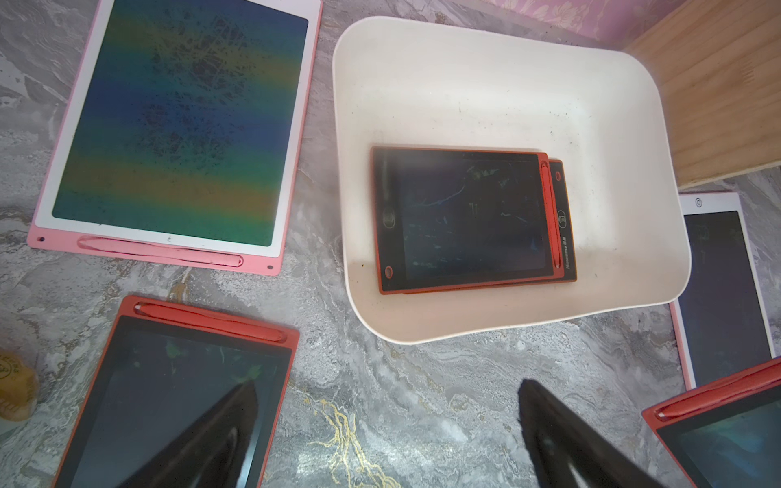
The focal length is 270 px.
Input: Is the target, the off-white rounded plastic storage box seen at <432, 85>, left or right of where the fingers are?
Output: right
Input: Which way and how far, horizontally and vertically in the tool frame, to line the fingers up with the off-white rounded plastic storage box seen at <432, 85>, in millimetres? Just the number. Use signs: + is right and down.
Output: (51, -94)
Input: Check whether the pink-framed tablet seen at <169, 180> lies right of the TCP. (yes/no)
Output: no
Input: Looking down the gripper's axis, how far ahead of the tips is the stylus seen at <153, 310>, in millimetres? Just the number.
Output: 117
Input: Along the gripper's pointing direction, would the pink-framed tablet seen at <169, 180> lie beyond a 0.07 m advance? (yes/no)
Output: yes
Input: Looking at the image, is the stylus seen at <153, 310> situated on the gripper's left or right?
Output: left
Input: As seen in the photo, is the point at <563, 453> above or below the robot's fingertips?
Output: below
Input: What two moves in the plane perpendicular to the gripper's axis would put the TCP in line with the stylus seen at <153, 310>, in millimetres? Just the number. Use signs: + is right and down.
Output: (-196, 65)
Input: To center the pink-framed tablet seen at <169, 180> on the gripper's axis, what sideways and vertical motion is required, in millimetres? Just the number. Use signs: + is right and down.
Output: (-193, -23)
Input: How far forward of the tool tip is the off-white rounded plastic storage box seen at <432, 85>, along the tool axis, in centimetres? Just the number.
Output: 28.5
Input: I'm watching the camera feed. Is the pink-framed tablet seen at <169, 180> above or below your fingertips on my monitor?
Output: above
